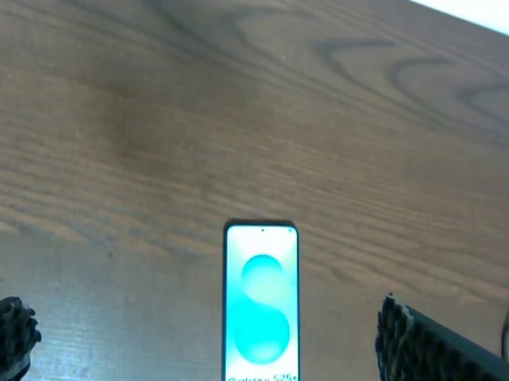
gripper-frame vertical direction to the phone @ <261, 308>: down
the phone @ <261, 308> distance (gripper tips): 26.7 centimeters
